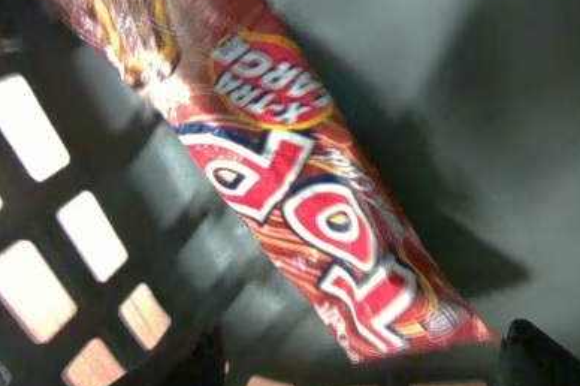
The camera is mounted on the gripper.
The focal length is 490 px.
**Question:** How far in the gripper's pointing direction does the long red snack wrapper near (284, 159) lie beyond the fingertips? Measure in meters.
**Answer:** About 0.042 meters.

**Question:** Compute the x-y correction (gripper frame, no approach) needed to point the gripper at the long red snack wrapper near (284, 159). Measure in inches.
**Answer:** Left: 0.7 inches, up: 0.8 inches.

